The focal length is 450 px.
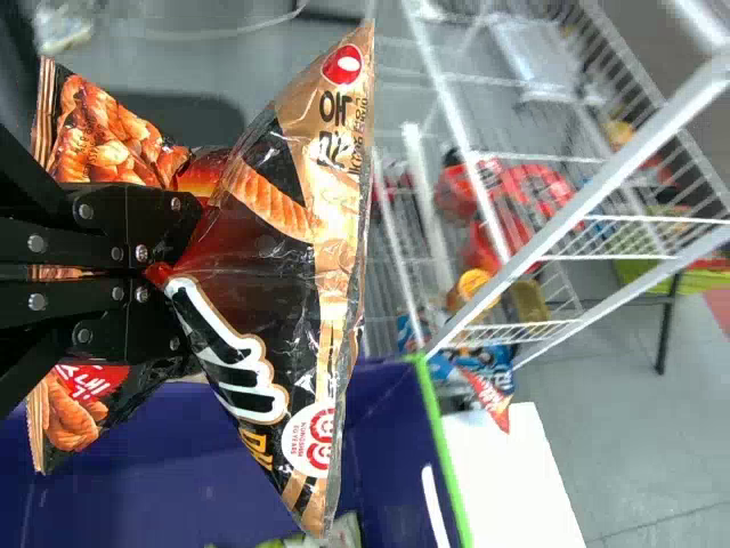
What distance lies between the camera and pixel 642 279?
0.637 meters

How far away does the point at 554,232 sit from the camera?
43.7 centimetres

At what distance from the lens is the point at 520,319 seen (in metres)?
0.796

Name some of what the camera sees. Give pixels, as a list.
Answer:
- bag (330,251)
